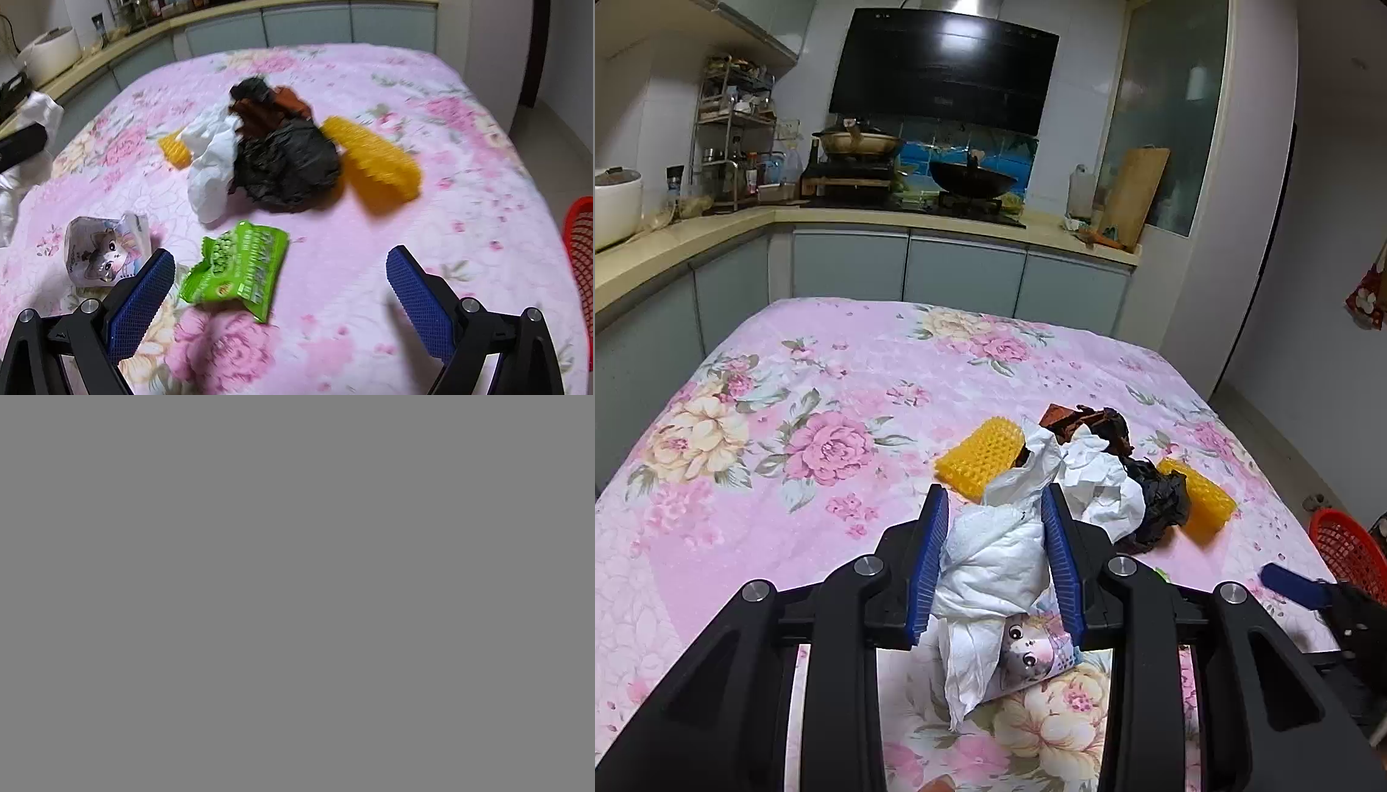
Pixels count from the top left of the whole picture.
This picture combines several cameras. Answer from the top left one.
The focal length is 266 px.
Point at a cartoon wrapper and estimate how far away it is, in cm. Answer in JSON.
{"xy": [106, 253], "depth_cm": 15.4}
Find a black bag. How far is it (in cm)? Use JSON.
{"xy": [288, 171], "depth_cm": 17.4}
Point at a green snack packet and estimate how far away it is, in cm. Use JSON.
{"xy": [240, 270], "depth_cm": 13.4}
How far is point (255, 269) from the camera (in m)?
0.135
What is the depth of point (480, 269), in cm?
12.1
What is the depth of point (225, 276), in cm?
13.3
